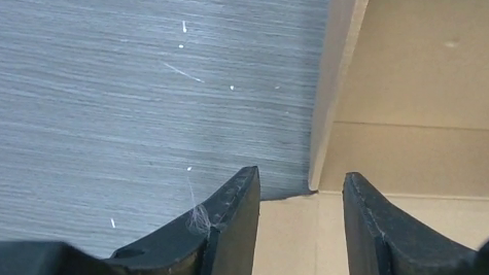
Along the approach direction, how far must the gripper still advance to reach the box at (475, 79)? 119 mm
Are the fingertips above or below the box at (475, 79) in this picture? Below
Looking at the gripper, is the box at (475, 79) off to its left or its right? Right
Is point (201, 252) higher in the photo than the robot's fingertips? No
